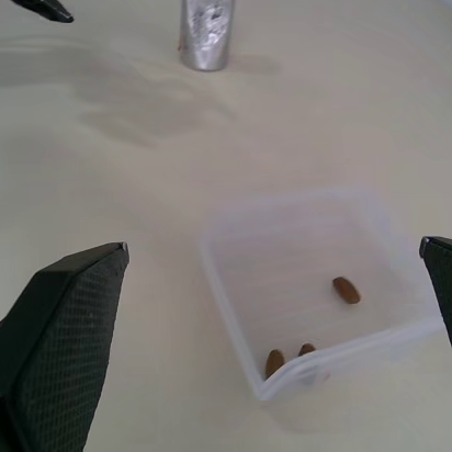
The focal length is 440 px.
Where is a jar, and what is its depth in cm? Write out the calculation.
Location: (206, 13)
Edges: (181, 10), (233, 12)
Size in the image = √((233 - 181)² + (12 - 10)²) = 52 px
Actual size ≈ 5.2 cm
Distance = focal length · actual size / size in the image = 440 · 5.2 / 52 = 44.0 cm
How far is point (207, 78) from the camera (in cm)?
46.9
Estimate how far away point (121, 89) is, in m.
0.428
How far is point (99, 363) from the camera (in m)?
0.082
